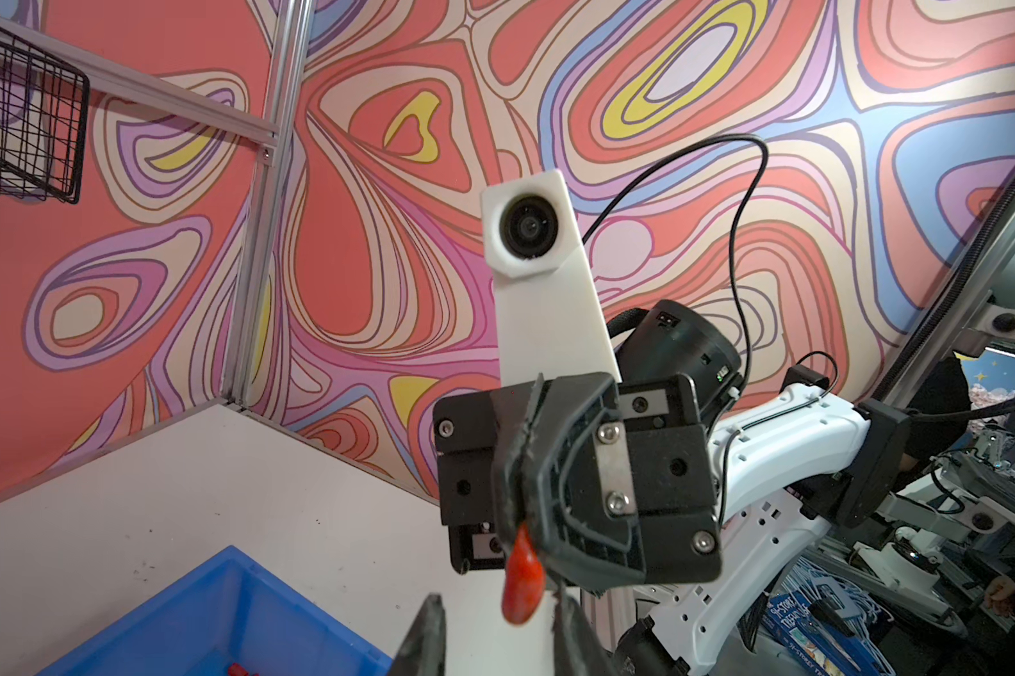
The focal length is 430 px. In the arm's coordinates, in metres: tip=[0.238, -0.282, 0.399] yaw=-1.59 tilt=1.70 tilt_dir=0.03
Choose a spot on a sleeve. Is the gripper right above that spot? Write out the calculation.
Sleeve: at (523, 582)
Where the gripper would land: (496, 617)
Gap right in the image ≈ 0.001 m
Gap up in the image ≈ -0.003 m
Image right, in the arm's axes = (cos(yaw), sin(yaw)) = (cos(-1.59), sin(-1.59)) = (-0.019, -1.000)
Image up, in the arm's axes = (-sin(yaw), cos(yaw)) = (1.000, -0.019)
Move = gap right · image right + gap up · image up = 0.001 · (-0.019, -1.000) + (-0.003) · (1.000, -0.019) = (-0.003, -0.001) m
New position = tip + move = (0.238, -0.282) + (-0.003, -0.001) = (0.235, -0.283) m
Length of the move = √((-0.003)² + (-0.001)²) = 0.003 m
Lined up (within 0.02 m)? 0.003 < 0.02, so yes
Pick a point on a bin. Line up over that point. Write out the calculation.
Bin: at (177, 596)
Where the gripper would land: (496, 617)
Gap right in the image ≈ -0.181 m
Gap up in the image ≈ 0.211 m
Image right, in the arm's axes = (cos(yaw), sin(yaw)) = (cos(-1.59), sin(-1.59)) = (-0.019, -1.000)
Image up, in the arm's axes = (-sin(yaw), cos(yaw)) = (1.000, -0.019)
Move = gap right · image right + gap up · image up = -0.181 · (-0.019, -1.000) + 0.211 · (1.000, -0.019) = (0.214, 0.177) m
New position = tip + move = (0.238, -0.282) + (0.214, 0.177) = (0.452, -0.105) m
Length of the move = √(0.214² + 0.177²) = 0.278 m
Lined up before moving (within 0.02 m)? 0.278 ≥ 0.02, so no
